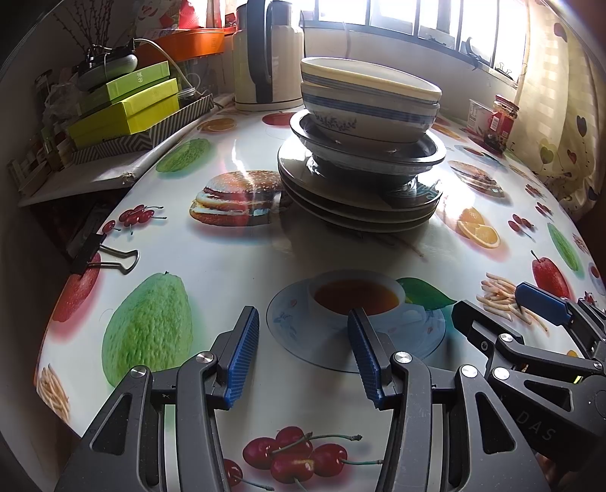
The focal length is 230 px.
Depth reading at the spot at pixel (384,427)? 8.7 centimeters
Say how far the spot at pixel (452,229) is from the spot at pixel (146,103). 48.7 centimeters
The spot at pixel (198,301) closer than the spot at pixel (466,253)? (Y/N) Y
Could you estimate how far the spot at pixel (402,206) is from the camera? 14.1 centimeters
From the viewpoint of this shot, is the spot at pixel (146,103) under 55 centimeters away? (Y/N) Y
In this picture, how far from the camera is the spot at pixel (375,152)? 14.4 centimeters
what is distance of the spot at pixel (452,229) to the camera 17.5 centimeters
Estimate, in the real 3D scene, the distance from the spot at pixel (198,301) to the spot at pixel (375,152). 15.3 centimeters
